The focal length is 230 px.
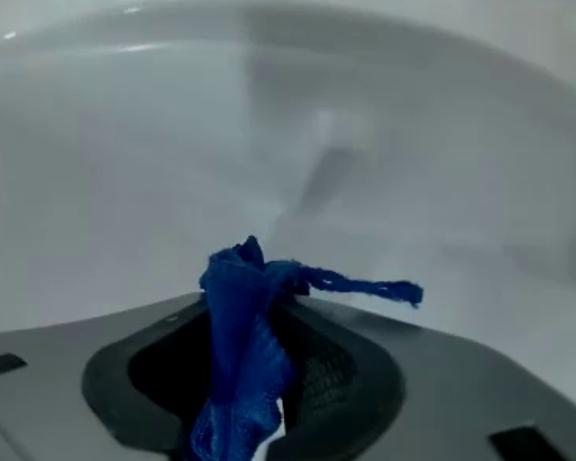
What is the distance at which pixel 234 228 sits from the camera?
0.182 metres

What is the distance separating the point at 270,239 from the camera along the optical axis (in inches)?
7.12

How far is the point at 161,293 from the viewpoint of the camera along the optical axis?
0.576 ft

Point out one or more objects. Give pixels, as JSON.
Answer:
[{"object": "blue cloth", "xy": [239, 358]}]

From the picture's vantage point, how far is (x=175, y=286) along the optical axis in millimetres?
177

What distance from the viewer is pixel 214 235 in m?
0.182
